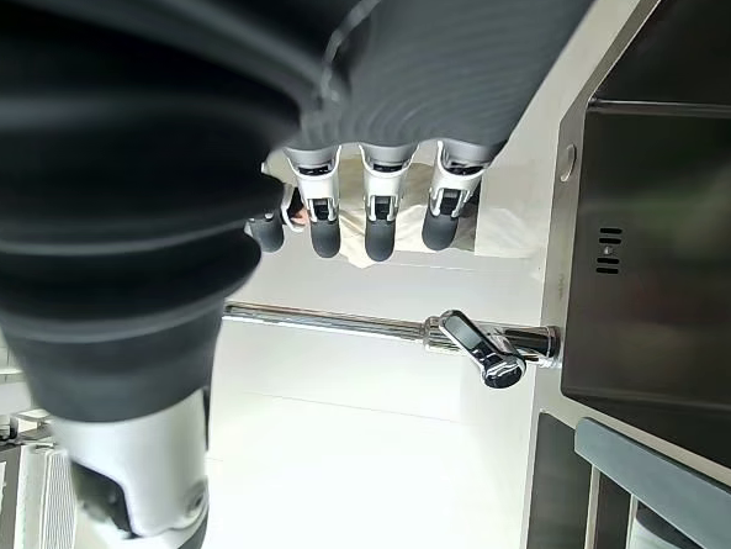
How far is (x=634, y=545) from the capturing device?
24.9 centimetres

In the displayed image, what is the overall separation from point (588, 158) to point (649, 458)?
29.1 centimetres

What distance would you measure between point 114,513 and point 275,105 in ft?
0.239

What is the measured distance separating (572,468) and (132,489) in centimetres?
48.2

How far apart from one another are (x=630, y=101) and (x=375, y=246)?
1.132ft

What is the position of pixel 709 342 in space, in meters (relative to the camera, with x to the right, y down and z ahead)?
(0.319, 0.064, 0.372)

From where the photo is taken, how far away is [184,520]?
0.218 feet

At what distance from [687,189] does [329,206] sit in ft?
1.287

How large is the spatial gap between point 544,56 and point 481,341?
30.9 centimetres

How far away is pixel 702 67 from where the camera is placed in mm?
331

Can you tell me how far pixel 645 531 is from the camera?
24.3 cm

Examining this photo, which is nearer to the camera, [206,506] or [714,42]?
[206,506]

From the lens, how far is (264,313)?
47.8 centimetres

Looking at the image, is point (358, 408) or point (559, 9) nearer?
point (559, 9)

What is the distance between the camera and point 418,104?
0.083 meters

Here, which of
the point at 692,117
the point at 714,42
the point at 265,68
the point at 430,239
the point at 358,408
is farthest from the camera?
the point at 358,408

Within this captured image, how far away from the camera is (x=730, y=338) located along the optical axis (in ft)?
1.213

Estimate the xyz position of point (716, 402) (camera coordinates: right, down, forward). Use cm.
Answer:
(32.1, 11.8, 36.2)

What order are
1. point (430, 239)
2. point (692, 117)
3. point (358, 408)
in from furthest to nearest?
point (358, 408) > point (692, 117) > point (430, 239)

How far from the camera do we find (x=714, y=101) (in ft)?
1.247

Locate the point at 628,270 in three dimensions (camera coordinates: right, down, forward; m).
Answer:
(0.254, -0.002, 0.392)

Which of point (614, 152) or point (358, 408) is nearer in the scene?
point (614, 152)

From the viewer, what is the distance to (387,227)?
189 mm
